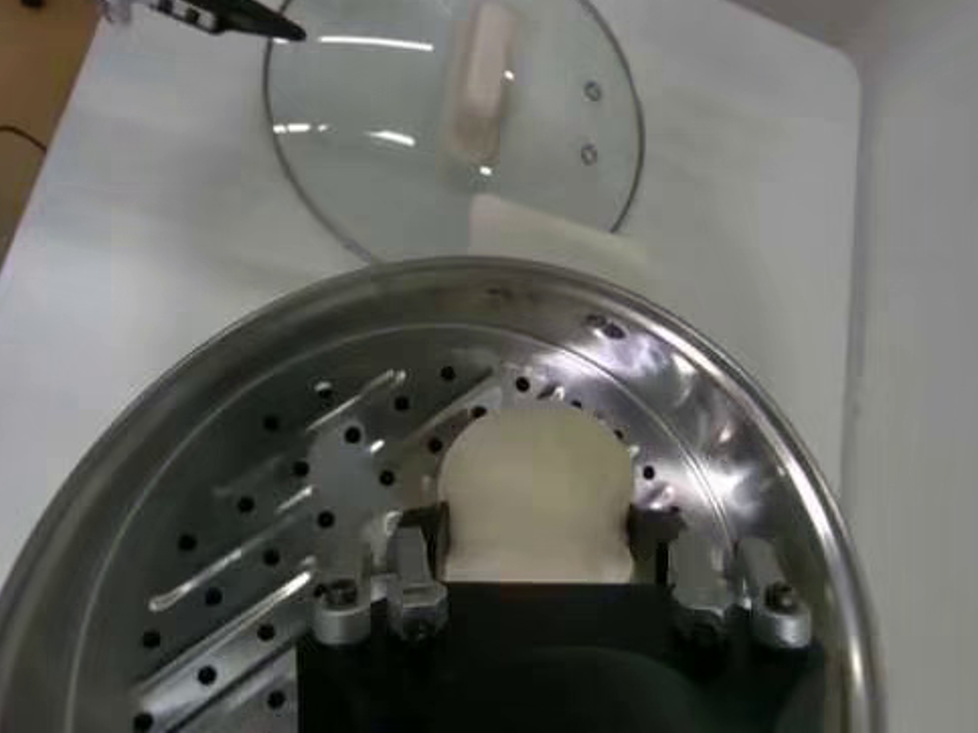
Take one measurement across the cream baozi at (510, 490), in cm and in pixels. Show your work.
Physical size ≈ 6.6 cm
Endpoints: (440, 490), (632, 490)
Size in the image = 632 - 440 = 192 px
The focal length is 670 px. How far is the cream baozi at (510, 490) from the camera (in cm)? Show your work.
Distance from the camera = focal length · physical size / size in the image = 670 · 6.6 / 192 = 23.0 cm
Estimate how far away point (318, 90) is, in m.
0.462
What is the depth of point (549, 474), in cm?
22.7
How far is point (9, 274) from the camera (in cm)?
38.9
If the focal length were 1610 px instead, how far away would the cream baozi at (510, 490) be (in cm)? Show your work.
Distance from the camera = focal length · physical size / size in the image = 1610 · 6.6 / 192 = 55.3 cm
